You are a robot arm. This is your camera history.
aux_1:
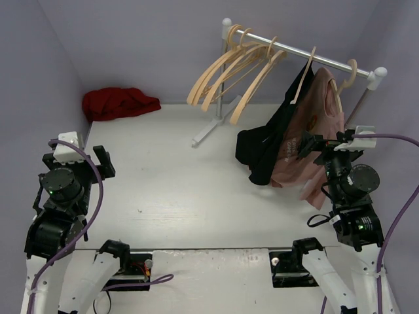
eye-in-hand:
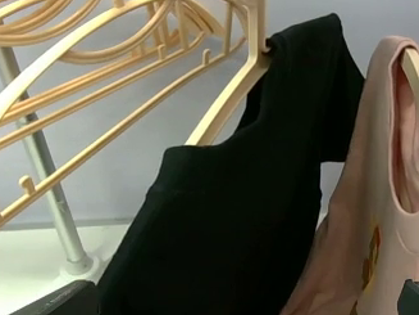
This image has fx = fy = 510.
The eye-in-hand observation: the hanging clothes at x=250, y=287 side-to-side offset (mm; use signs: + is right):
+3
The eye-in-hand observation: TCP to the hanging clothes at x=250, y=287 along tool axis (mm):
147
